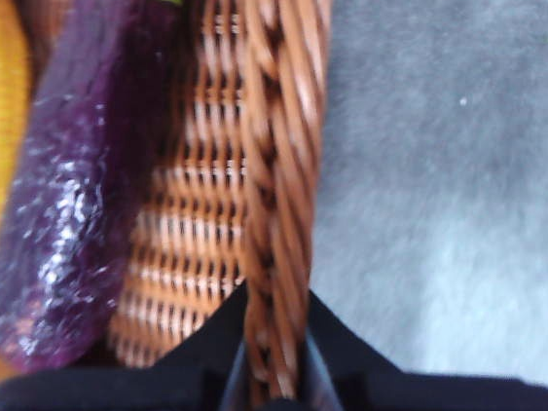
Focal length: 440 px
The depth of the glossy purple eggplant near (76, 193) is 5.0 in.
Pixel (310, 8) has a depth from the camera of 3.0 in.
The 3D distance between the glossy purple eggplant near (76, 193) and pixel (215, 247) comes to 1.9 in.
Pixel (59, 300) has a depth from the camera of 5.2 in.
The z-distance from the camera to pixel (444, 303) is 5.8 in.
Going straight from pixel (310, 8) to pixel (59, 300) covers 4.3 in.
